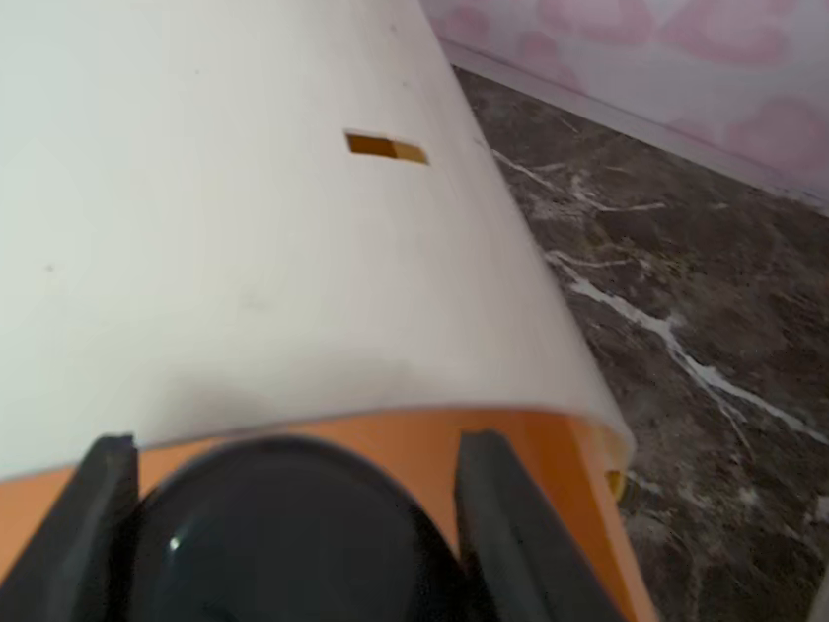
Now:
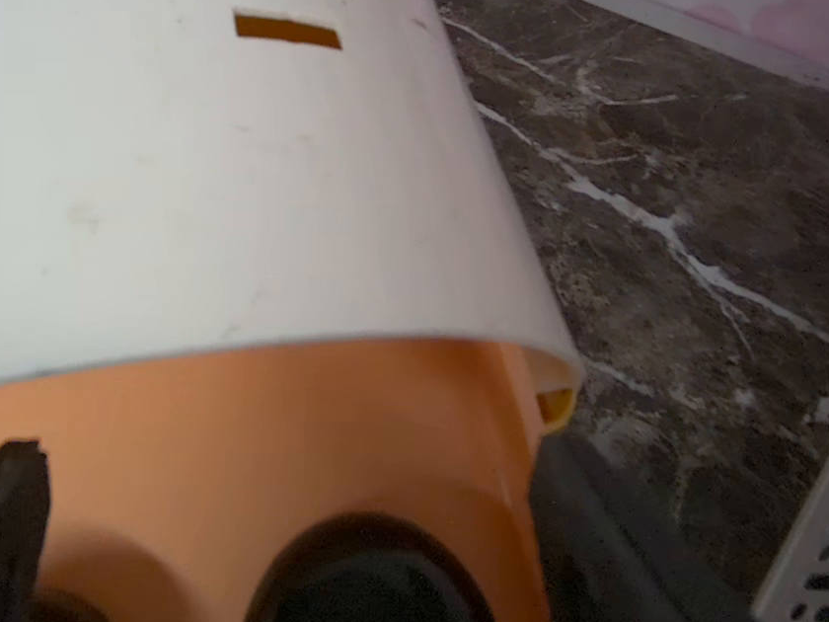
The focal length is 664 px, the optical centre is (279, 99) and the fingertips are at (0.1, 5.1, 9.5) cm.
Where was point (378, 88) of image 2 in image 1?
[461, 198]
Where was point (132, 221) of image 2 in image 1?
[292, 306]
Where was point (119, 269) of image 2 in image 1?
[277, 347]
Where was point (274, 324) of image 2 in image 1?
[416, 393]
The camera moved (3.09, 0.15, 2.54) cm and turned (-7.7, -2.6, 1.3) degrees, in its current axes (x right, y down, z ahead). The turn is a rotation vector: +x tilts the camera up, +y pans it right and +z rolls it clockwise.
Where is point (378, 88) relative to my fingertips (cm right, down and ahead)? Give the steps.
Match in image 1: (461, 198)
Lens distortion: small
Corrected for the turn = (461, 198) rotated by (7.7, 2.6, -1.3) degrees = (493, 104)
Disparity in x = 493 - 378 = 115 px
Pixels from centre = 493 - 279 = 214 px
Depth = (focal length * move right - pixels from centre * move ahead) / disparity = (664 * 3.09 - 214 * 2.54) / 115 = (2051.76 - 543.56) / 115 = 1508.2 / 115 = 13.1 cm
Right of the camera = (x - centre x) * depth / focal length = (378 - 279) * 13.1 / 664 = 2.0 cm
Down from the camera = (y - centre y) * depth / focal length = (88 - 99) * 13.1 / 664 = -0.2 cm
Offset = (right, down, depth) - fingertips = (2.0, -0.2, 13.1) - (0.1, 5.1, 9.5) = (1.9, -5.3, 3.6) cm
Is that point where the fingertips would close? no
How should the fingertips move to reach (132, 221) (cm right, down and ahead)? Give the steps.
Match in image 1: (292, 306)
Lens distortion: small
Corrected for the turn = (292, 306) rotated by (7.7, 2.6, -1.3) degrees = (325, 211)
Disparity in x = 325 - 132 = 193 px
Pixels from centre = 325 - 279 = 46 px
Depth = (focal length * move right - pixels from centre * move ahead) / disparity = (664 * 3.09 - 46 * 2.54) / 193 = (2051.76 - 116.84) / 193 = 1934.92 / 193 = 10.0 cm
Right of the camera = (x - centre x) * depth / focal length = (132 - 279) * 10.0 / 664 = -2.2 cm
Down from the camera = (y - centre y) * depth / focal length = (221 - 99) * 10.0 / 664 = 1.8 cm
Offset = (right, down, depth) - fingertips = (-2.2, 1.8, 10.0) - (0.1, 5.1, 9.5) = (-2.3, -3.3, 0.5) cm
Is that point where the fingertips would close? no
